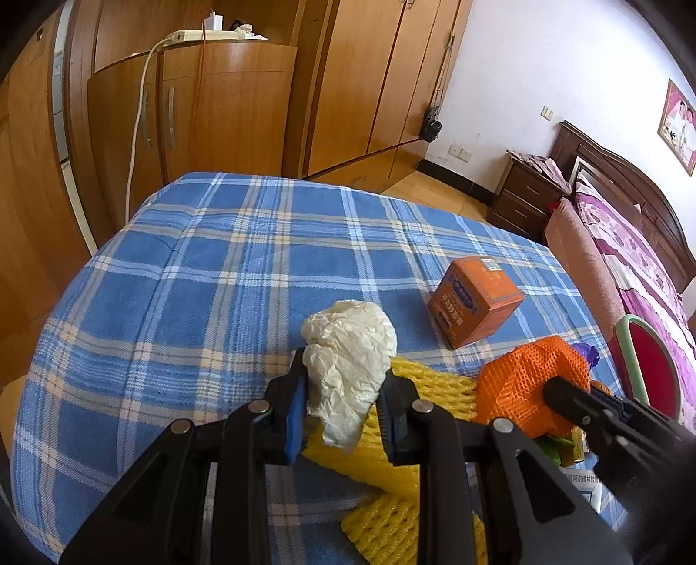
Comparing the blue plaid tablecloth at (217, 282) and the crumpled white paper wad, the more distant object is the blue plaid tablecloth.
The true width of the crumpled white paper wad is 29 mm.
